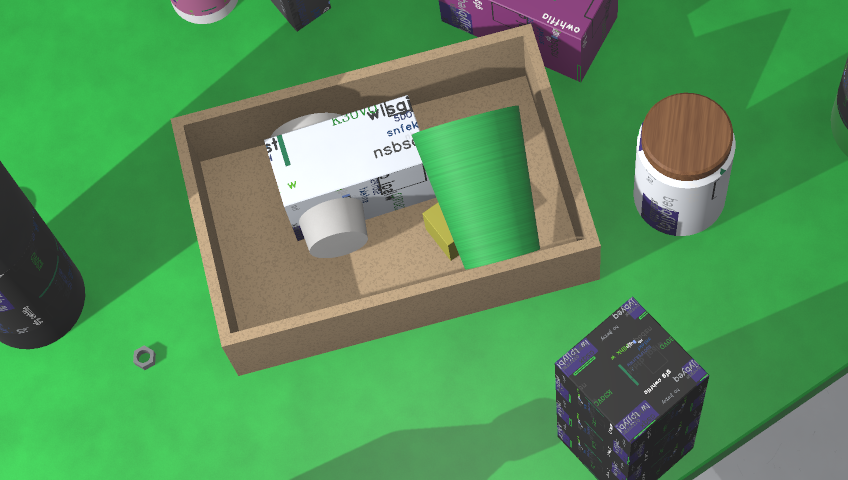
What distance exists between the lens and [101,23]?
160.6 centimetres

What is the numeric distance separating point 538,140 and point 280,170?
0.731 feet

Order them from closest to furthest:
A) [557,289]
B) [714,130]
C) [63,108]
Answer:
[714,130] → [557,289] → [63,108]

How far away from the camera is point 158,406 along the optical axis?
58.05 inches

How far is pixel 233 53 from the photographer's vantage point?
5.202ft

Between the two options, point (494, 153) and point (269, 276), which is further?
point (269, 276)

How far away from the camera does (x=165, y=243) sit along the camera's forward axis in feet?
5.006

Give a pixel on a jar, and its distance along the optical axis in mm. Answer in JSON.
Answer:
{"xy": [683, 164], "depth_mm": 1381}

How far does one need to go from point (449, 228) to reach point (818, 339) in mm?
305

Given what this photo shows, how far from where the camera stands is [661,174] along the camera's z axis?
1.397 metres

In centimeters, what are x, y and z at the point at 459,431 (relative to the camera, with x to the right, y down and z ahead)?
(2.8, 15.0, 144.8)

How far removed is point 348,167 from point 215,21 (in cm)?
23.1

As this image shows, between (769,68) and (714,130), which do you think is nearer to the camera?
(714,130)

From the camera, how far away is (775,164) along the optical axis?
1.509 meters

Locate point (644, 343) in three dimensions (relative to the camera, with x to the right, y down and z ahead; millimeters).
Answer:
(151, 71, 1262)

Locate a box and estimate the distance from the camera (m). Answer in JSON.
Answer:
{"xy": [629, 397], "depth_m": 1.249}

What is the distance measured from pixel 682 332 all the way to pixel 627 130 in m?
0.181

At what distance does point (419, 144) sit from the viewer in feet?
4.631

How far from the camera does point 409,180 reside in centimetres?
147.1
